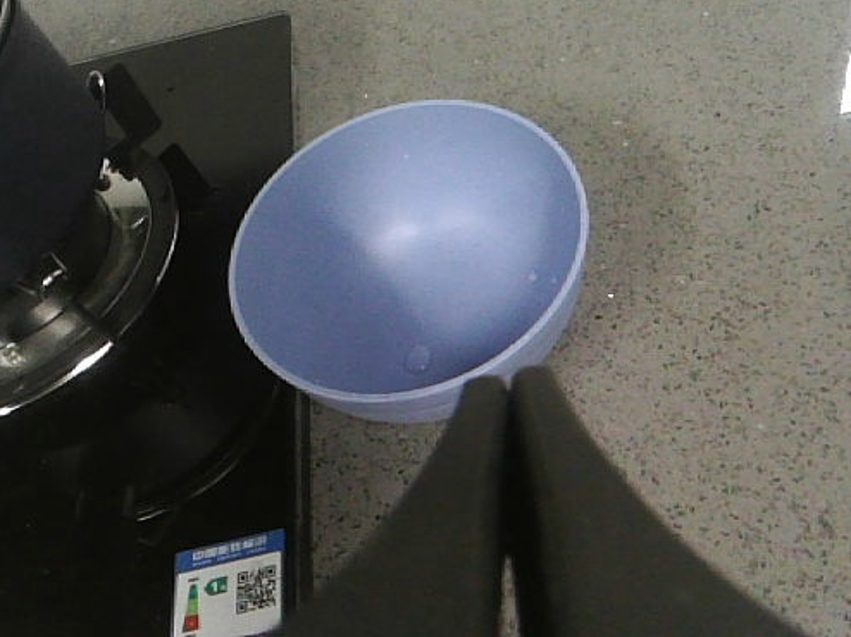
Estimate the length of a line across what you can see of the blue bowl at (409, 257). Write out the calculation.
Real size ≈ 14.6 cm
Edge pixels: (255, 352), (572, 164)
Size in the image = √((572 - 255)² + (352 - 164)²) = 369 px
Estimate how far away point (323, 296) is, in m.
0.372
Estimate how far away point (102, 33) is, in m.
0.588
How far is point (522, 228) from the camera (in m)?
0.402
